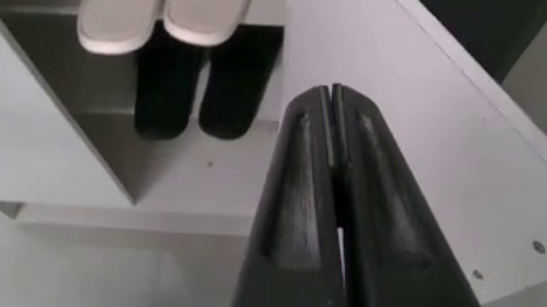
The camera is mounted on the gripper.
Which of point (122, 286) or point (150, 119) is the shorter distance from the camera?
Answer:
point (150, 119)
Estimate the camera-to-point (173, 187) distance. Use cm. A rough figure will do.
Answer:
101 cm
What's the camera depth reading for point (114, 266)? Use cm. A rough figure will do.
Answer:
113 cm
